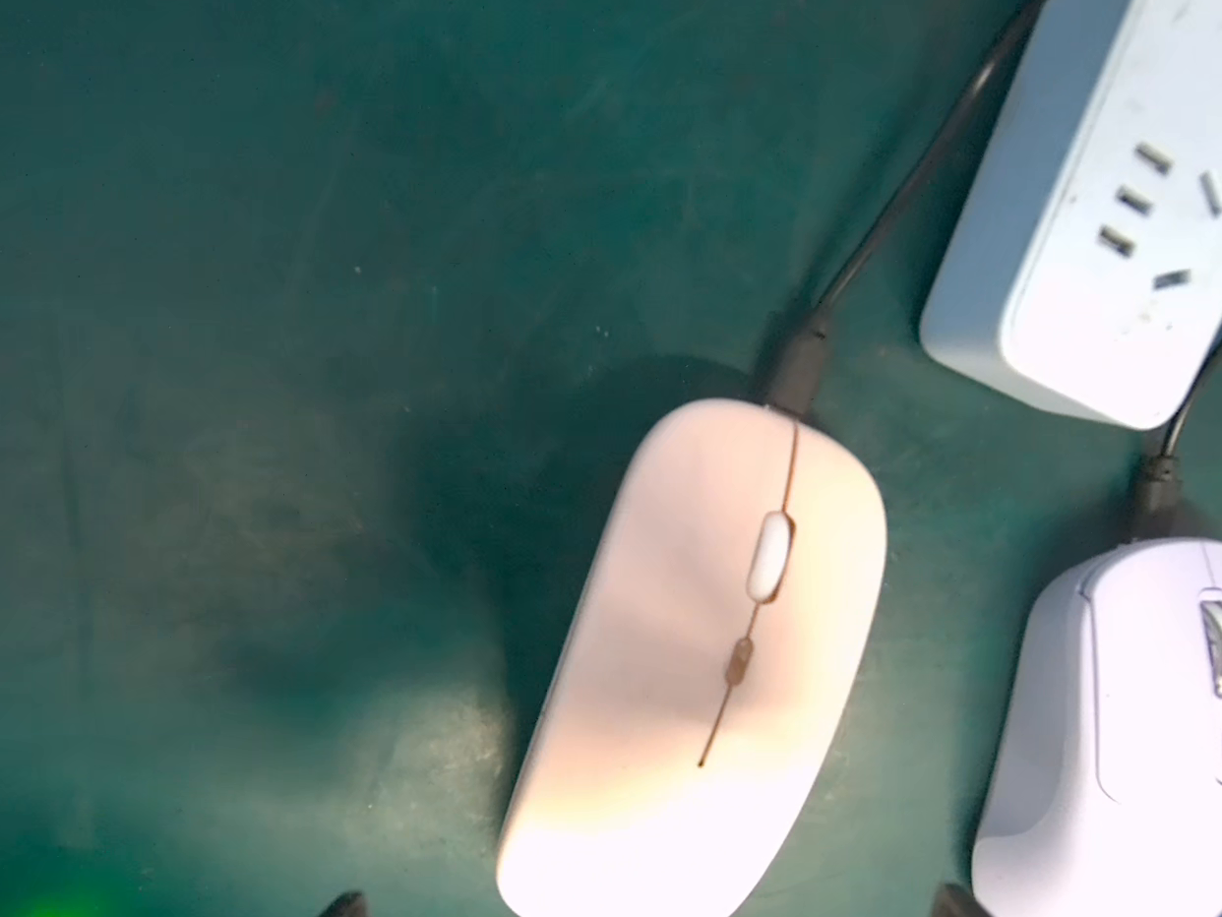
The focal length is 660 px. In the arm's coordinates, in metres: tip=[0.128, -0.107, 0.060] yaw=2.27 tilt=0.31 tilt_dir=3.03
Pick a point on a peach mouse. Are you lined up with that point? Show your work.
Peach mouse: at (699, 682)
Where the gripper would land: (614, 779)
Error right in the image ≈ 0.016 m
Error up in the image ≈ 0.016 m
Image right, in the arm's axes = (cos(yaw), sin(yaw)) = (cos(2.27), sin(2.27)) = (-0.644, 0.765)
Image up, in the arm's axes = (-sin(yaw), cos(yaw)) = (-0.765, -0.644)
Move = error right × image right + error up × image up = 0.016 × (-0.644, 0.765) + 0.016 × (-0.765, -0.644) = (-0.023, 0.002) m
Goal = tip + move = (0.128, -0.107) + (-0.023, 0.002) = (0.105, -0.105) m
Distance to move = √((-0.023)² + 0.002²) = 0.023 m
Lined up (within 0.02 m)? 0.023 ≥ 0.02, so no
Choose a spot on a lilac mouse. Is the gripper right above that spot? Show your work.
Lilac mouse: at (1135, 754)
Where the gripper would land: (614, 779)
Error right in the image ≈ 0.111 m
Error up in the image ≈ -0.007 m (as if seen from straight overhead; perspective puts the point's pixel above the landing spot)
Image right, in the arm's axes = (cos(yaw), sin(yaw)) = (cos(2.27), sin(2.27)) = (-0.644, 0.765)
Image up, in the arm's axes = (-sin(yaw), cos(yaw)) = (-0.765, -0.644)
Move = error right × image right + error up × image up = 0.111 × (-0.644, 0.765) + (-0.007) × (-0.765, -0.644) = (-0.066, 0.089) m
Goal = tip + move = (0.128, -0.107) + (-0.066, 0.089) = (0.062, -0.018) m
Distance to move = √((-0.066)² + 0.089²) = 0.111 m
Lined up (within 0.02 m)? 0.111 ≥ 0.02, so no
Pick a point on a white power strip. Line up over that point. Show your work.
White power strip: at (1147, 139)
Where the gripper would land: (614, 779)
Error right in the image ≈ 0.087 m
Error up in the image ≈ 0.102 m
Image right, in the arm's axes = (cos(yaw), sin(yaw)) = (cos(2.27), sin(2.27)) = (-0.644, 0.765)
Image up, in the arm's axes = (-sin(yaw), cos(yaw)) = (-0.765, -0.644)
Move = error right × image right + error up × image up = 0.087 × (-0.644, 0.765) + 0.102 × (-0.765, -0.644) = (-0.134, 0.001) m
Goal = tip + move = (0.128, -0.107) + (-0.134, 0.001) = (-0.006, -0.106) m
Distance to move = √((-0.134)² + 0.001²) = 0.134 m
Lined up before moving (within 0.02 m)? 0.134 ≥ 0.02, so no
